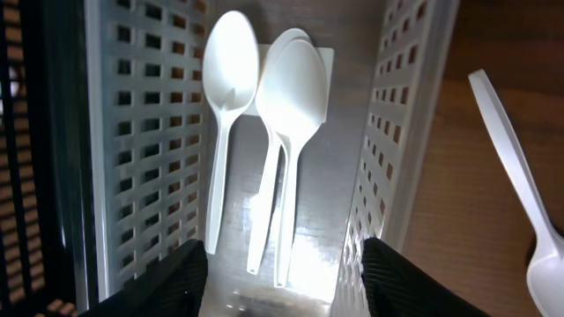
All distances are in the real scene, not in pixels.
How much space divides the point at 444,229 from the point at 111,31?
20.6 cm

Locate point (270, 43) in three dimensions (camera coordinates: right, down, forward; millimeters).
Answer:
(-6, -71, 179)

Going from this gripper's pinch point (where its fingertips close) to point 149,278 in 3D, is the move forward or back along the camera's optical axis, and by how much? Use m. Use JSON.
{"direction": "back", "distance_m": 0.027}

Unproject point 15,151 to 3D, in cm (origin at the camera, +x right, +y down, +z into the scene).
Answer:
(-18.2, -0.4, 19.5)

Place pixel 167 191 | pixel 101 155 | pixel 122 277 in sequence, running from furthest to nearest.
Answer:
pixel 167 191 > pixel 122 277 > pixel 101 155

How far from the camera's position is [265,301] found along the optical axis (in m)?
0.219

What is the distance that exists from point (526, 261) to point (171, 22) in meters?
0.246

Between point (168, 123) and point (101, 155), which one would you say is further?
point (168, 123)

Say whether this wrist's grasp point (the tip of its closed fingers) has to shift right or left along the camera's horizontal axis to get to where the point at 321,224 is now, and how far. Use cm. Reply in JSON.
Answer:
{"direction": "right", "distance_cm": 2.9}

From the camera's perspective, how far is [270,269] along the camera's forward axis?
0.695ft

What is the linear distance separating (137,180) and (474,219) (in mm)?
194

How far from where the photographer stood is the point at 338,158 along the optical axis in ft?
0.603

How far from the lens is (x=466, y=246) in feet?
0.580

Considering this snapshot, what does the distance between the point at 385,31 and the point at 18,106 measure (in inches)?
9.45

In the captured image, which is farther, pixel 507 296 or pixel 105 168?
pixel 507 296

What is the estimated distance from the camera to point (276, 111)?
17.8 cm

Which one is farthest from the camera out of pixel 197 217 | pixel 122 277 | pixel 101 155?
pixel 197 217

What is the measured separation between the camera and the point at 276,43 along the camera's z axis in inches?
6.89

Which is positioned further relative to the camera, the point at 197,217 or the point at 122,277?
the point at 197,217

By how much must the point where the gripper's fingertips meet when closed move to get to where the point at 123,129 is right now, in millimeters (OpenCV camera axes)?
(-70, -47, 34)

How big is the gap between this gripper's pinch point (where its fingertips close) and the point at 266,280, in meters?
0.133

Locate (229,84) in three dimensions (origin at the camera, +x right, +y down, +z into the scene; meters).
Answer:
(-0.032, -0.046, 0.181)

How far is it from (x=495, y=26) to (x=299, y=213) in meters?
0.156

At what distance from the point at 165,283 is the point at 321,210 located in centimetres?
13.8

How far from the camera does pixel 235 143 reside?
197mm

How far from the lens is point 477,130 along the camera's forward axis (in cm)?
16.2

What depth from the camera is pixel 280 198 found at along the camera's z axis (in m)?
0.198
